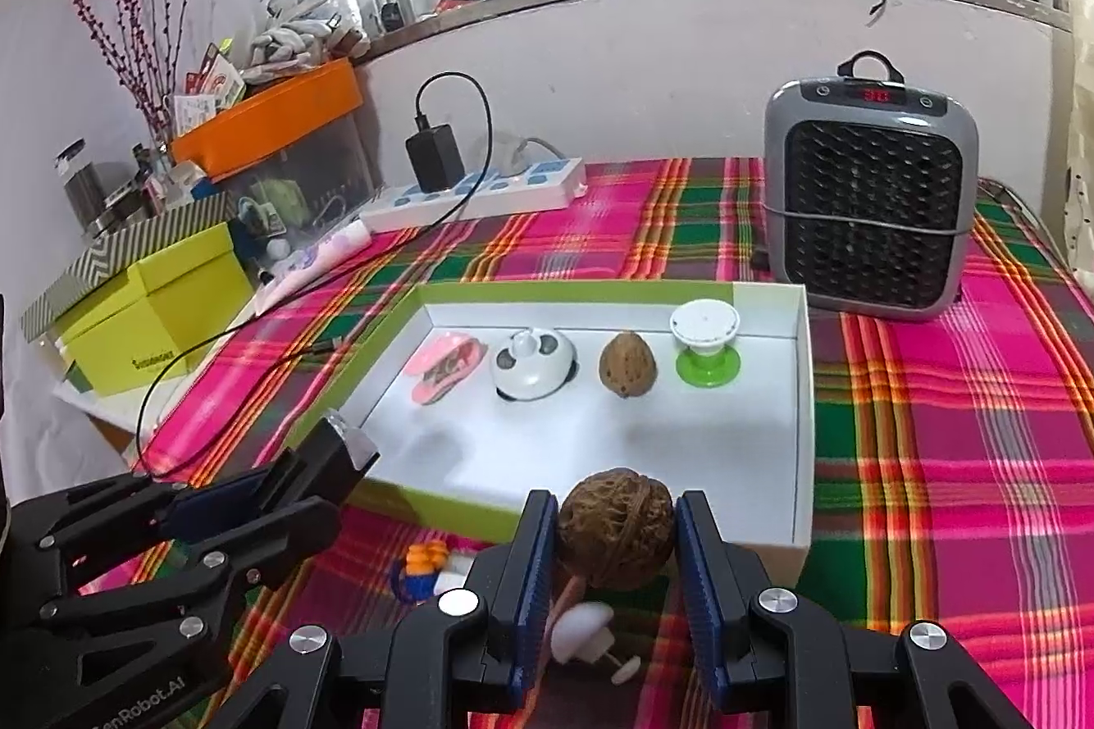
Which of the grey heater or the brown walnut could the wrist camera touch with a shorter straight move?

The brown walnut.

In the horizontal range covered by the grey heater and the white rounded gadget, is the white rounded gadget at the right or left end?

Left.

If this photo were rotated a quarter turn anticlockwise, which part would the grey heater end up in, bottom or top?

Top.

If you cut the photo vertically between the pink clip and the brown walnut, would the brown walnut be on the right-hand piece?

Yes.

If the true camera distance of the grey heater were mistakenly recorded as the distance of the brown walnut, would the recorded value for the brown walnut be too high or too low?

Too high.

